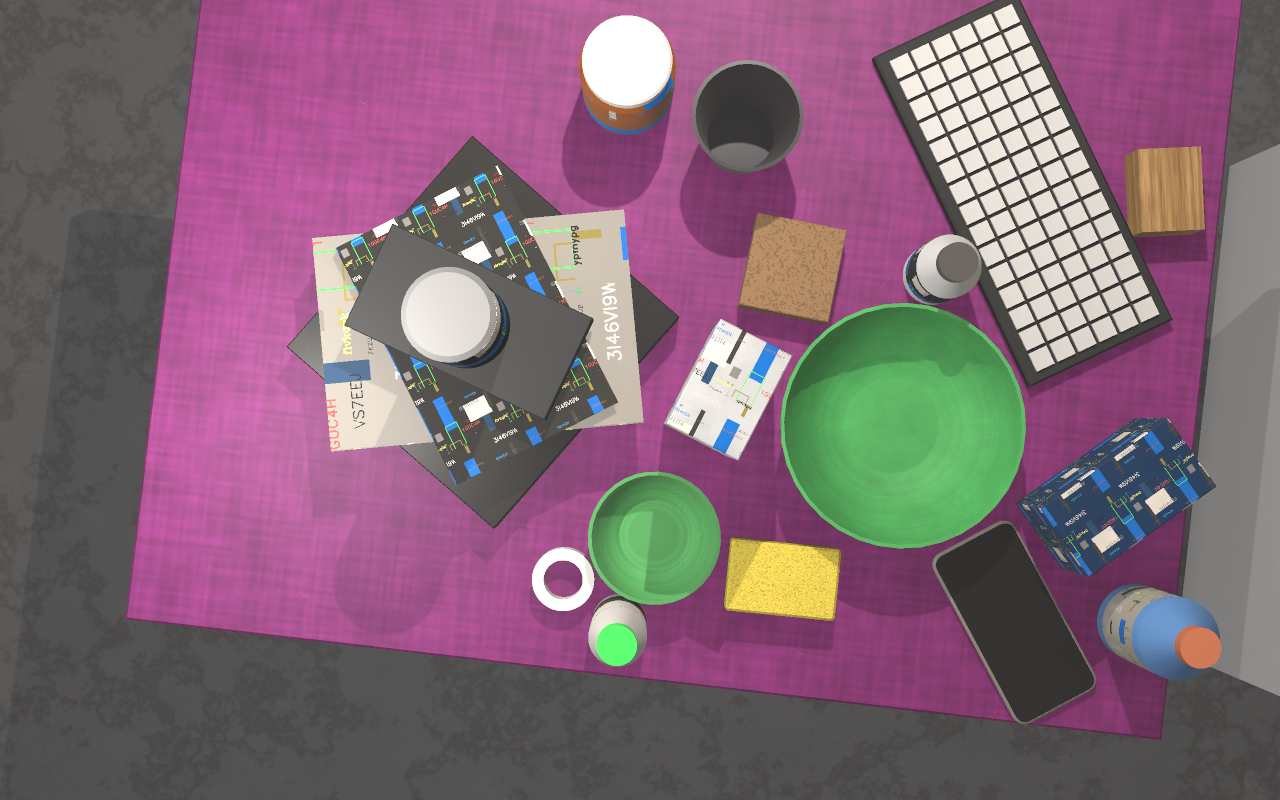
Of pixel 26,646 and pixel 804,35, the one sitting further away is pixel 26,646.
The direct distance between the bottle at 942,270 and pixel 933,150 works out to 0.14 m.
In camera coordinates, the bottle at 942,270 has a depth of 1.20 m.
The camera is separated from the phone at 1014,622 by 1.29 m.
The photo places the jar at 627,74 at a depth of 1.20 m.
The distance from the camera to pixel 304,110 is 1.31 m.
